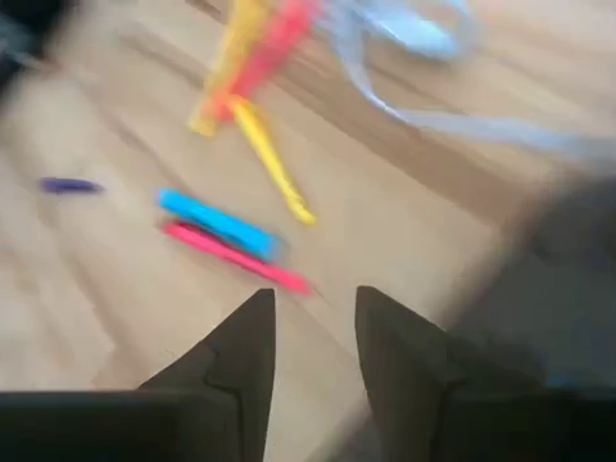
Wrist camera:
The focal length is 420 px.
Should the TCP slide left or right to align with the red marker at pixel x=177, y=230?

left

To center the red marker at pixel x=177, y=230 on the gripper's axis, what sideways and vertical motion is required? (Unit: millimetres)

92 left, then 59 down

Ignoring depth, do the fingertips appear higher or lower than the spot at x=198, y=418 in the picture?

higher

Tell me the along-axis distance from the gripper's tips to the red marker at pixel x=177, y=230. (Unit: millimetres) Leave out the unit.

220

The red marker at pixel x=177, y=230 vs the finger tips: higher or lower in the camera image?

higher

